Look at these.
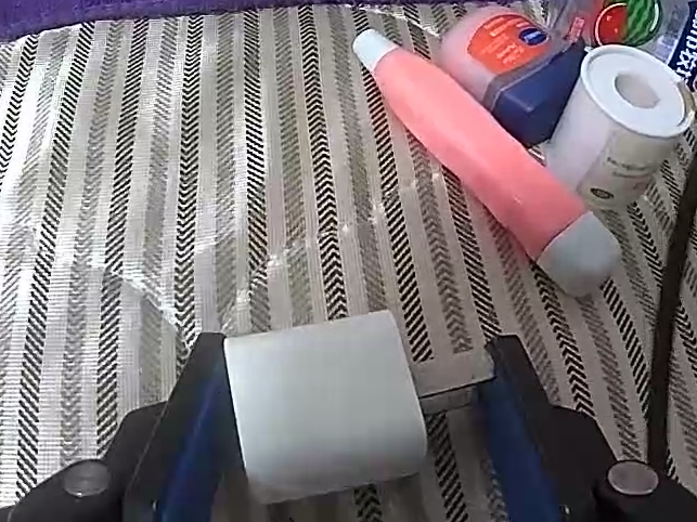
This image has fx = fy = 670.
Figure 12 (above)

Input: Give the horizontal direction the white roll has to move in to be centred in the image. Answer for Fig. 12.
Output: left
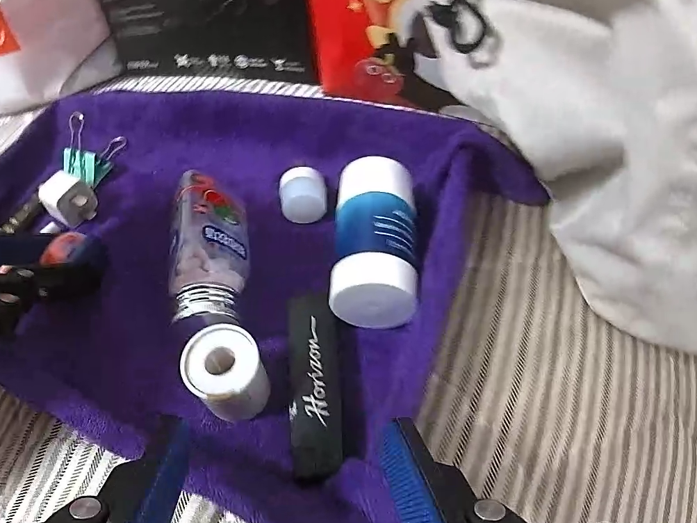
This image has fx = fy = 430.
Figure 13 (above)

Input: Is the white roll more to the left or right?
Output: left
